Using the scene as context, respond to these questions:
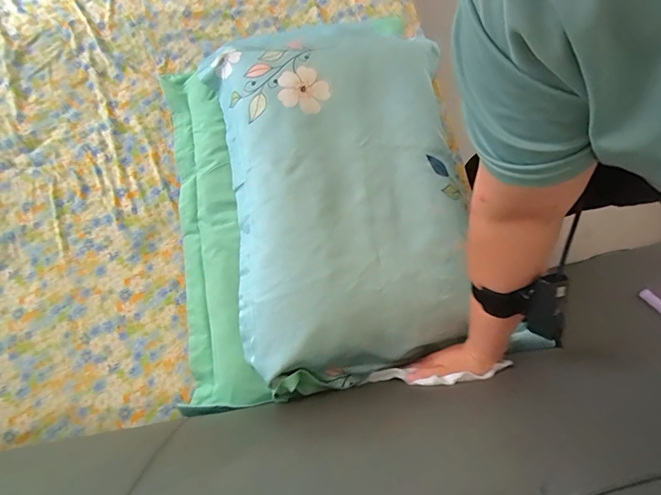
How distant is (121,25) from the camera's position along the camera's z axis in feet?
2.85

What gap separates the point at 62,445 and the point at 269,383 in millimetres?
308

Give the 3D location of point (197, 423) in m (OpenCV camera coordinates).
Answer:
(-0.186, 0.246, 0.549)

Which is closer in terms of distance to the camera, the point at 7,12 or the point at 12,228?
the point at 12,228

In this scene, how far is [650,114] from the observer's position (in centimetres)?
19.5

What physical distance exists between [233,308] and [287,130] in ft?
0.96

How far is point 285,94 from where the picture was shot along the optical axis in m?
0.62

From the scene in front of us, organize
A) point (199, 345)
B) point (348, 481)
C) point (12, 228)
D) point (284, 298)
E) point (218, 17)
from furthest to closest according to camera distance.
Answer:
point (218, 17)
point (12, 228)
point (199, 345)
point (284, 298)
point (348, 481)

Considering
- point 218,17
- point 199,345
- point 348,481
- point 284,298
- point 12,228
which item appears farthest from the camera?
point 218,17

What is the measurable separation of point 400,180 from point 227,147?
30.2 cm

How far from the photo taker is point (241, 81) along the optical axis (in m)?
0.63

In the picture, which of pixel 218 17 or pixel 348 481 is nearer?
pixel 348 481

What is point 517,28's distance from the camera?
19.1 cm

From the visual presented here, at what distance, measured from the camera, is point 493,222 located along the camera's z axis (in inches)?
15.51

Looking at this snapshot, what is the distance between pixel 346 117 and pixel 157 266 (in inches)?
17.53

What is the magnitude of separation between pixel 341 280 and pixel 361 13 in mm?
646

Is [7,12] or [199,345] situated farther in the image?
[7,12]

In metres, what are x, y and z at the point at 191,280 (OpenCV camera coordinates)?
(-0.249, 0.060, 0.707)

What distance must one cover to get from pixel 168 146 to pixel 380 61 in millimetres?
446

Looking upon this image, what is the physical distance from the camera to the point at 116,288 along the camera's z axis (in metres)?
0.73

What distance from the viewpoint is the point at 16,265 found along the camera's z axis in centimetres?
74.2

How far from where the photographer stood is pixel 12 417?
0.68 meters

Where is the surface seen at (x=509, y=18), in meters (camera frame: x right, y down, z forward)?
(0.087, -0.111, 0.190)
